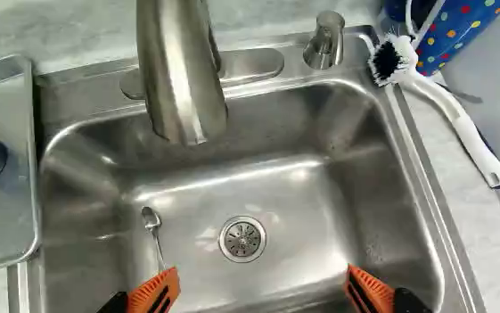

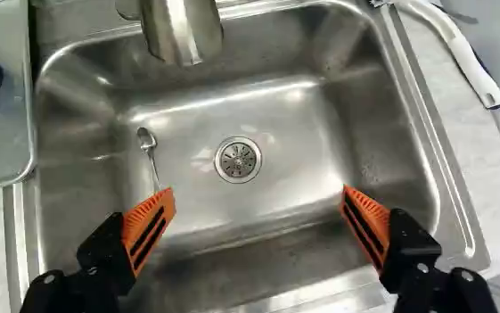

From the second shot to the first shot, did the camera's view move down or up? up
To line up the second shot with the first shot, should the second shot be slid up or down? down
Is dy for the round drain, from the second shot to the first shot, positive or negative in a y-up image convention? negative
